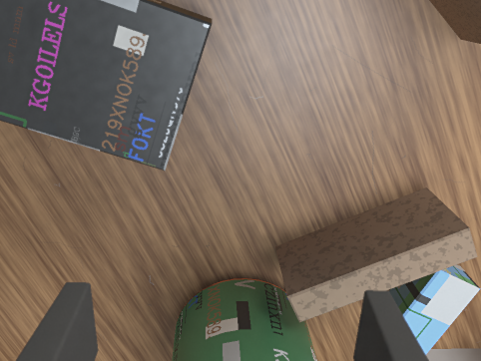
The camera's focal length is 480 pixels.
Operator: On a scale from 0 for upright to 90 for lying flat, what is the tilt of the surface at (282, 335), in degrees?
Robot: 0
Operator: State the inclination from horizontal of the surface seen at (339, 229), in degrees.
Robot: 90
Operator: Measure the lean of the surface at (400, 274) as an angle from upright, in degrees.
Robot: 90
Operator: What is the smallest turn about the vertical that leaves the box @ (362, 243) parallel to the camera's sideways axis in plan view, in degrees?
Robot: 23
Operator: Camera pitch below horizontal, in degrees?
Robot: 67
